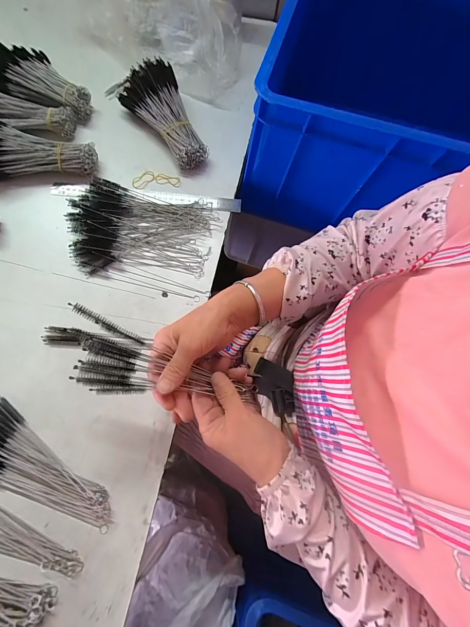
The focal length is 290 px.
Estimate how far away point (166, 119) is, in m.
0.494
